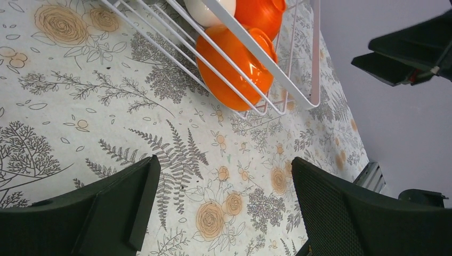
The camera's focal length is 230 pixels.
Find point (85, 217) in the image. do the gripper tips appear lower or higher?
Higher
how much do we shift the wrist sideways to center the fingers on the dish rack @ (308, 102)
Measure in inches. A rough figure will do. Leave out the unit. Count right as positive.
3
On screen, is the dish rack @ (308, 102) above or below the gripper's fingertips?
Above
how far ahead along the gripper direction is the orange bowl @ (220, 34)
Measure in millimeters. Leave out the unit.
171
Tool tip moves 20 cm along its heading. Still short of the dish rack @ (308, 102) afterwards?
No
